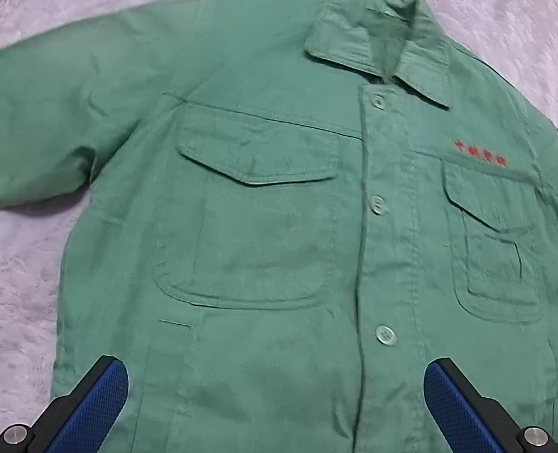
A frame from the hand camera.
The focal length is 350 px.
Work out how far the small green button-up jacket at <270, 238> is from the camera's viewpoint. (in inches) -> I'd say 10.5 inches.
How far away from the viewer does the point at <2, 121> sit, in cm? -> Its depth is about 25.9 centimeters.
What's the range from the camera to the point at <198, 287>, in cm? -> 24.4 centimeters from the camera.
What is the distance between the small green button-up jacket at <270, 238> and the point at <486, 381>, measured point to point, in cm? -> ~22.6 centimeters
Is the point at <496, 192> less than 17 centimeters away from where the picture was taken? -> No
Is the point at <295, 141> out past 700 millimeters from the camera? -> No
